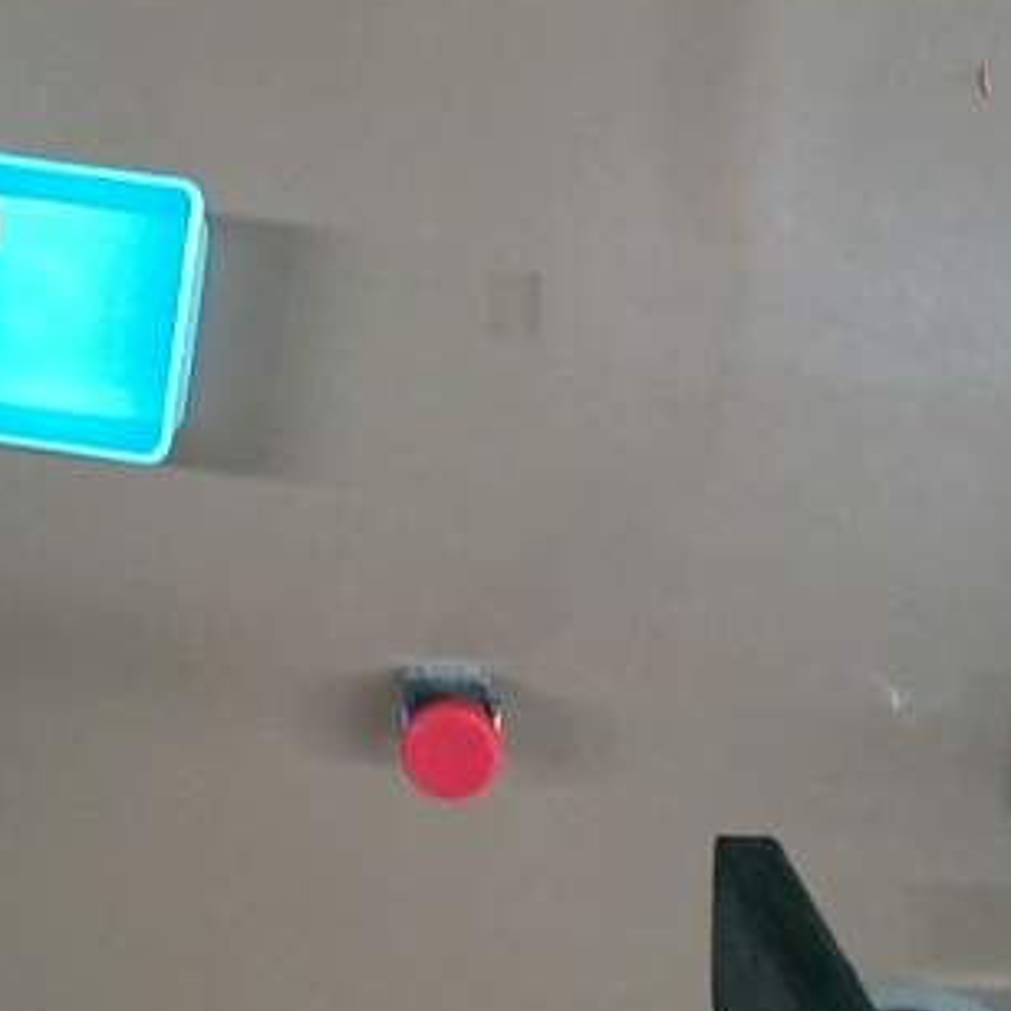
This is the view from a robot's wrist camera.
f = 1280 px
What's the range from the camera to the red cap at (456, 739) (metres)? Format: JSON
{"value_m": 0.492}
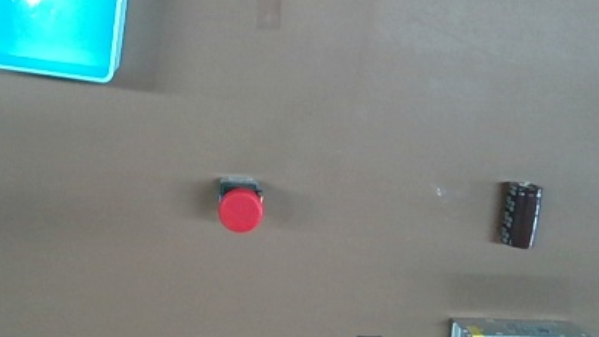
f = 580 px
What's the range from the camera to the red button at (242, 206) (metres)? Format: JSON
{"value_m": 0.501}
